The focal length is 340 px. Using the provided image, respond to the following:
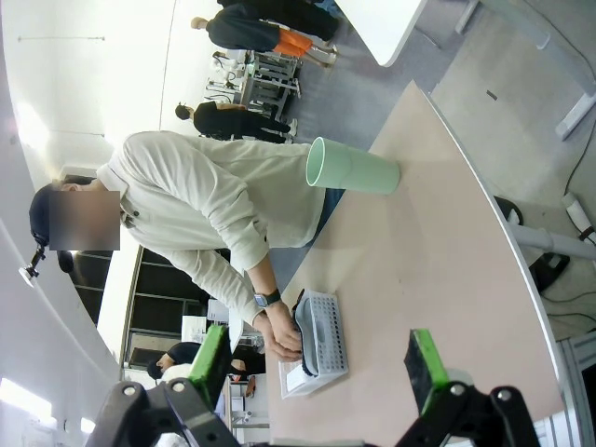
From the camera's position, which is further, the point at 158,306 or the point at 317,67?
the point at 158,306

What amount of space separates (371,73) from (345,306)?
2.52 metres

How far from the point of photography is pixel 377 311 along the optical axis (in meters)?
0.61

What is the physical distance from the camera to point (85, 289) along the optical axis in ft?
17.18

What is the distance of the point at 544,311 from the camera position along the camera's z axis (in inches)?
11.79

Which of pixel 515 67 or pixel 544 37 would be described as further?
pixel 515 67

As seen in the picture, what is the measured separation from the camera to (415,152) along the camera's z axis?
55.6cm

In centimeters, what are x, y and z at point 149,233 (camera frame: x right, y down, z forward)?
(-43.2, 0.4, 91.4)

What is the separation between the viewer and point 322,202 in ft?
3.37

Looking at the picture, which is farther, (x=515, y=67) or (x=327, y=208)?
(x=515, y=67)

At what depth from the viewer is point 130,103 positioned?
477.7 centimetres

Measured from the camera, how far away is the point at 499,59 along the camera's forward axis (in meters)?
1.30

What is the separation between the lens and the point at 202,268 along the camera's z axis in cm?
102.4

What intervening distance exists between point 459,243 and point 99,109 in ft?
18.71

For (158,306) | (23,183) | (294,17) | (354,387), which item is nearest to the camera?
(354,387)

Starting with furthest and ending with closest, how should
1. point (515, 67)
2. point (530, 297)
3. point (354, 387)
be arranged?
point (515, 67) → point (354, 387) → point (530, 297)

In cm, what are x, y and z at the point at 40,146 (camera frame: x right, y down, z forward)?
(-382.9, -126.9, 385.3)

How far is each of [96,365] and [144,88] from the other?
4.22 m

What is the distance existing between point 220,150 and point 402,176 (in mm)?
522

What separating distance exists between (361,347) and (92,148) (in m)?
5.80

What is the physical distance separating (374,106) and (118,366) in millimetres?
5577

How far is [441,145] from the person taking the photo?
49.2 centimetres

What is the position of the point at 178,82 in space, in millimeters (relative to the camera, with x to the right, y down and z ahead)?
(-1992, -2488, 4983)
